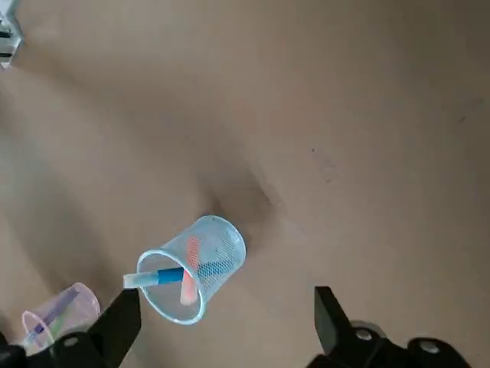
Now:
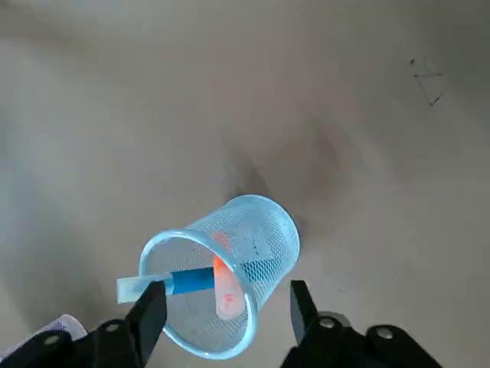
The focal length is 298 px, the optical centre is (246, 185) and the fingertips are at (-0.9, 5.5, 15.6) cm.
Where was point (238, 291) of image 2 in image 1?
[194, 289]
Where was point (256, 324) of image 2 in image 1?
[205, 308]
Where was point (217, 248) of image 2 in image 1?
[185, 261]
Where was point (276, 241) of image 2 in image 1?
[230, 248]
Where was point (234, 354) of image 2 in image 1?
[193, 322]
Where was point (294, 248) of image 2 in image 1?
[242, 254]
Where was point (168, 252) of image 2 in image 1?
[155, 259]
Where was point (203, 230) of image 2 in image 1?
[176, 248]
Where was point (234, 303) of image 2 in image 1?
[191, 296]
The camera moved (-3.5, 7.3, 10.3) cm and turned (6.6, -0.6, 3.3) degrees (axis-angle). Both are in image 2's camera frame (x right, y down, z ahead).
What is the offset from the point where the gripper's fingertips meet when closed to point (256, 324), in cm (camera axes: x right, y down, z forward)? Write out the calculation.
Match in image 1: (205, 308)
Lens distortion: small
Corrected for the turn = (205, 308) rotated by (-6.6, 0.6, -3.3) degrees = (214, 352)
Parallax in x = 214 - 256 = -42 px
Pixels from centre = 214 - 246 = -32 px
Depth = (focal length × move right - pixels from centre × move ahead) / parallax = (298 × (-3.5) - (-32) × 10.3) / (-42) = (-1043 - (-329.6)) / (-42) = -713.4 / (-42) = 17.0 cm
Right of the camera = (x - centre x) × depth / focal length = (256 - 246) × 17.0 / 298 = 0.6 cm
Down from the camera = (y - centre y) × depth / focal length = (324 - 185) × 17.0 / 298 = 7.9 cm
From the fingertips = (right, down, depth) - fingertips = (0.6, 7.9, 17.0) - (-0.9, 5.5, 15.6) = (1.5, 2.4, 1.4) cm
Between the fingers? no
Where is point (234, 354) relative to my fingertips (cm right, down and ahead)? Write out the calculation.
Match in image 1: (193, 322)
Lens distortion: small
Corrected for the turn = (193, 322) rotated by (-6.6, 0.6, -3.3) degrees = (202, 369)
Parallax in x = 202 - 234 = -32 px
Pixels from centre = 202 - 246 = -44 px
Depth = (focal length × move right - pixels from centre × move ahead) / parallax = (298 × (-3.5) - (-44) × 10.3) / (-32) = (-1043 - (-453.2)) / (-32) = -589.8 / (-32) = 18.4 cm
Right of the camera = (x - centre x) × depth / focal length = (234 - 246) × 18.4 / 298 = -0.7 cm
Down from the camera = (y - centre y) × depth / focal length = (354 - 185) × 18.4 / 298 = 10.4 cm
From the fingertips = (right, down, depth) - fingertips = (-0.7, 10.4, 18.4) - (-0.9, 5.5, 15.6) = (0.2, 4.9, 2.8) cm
Between the fingers? no
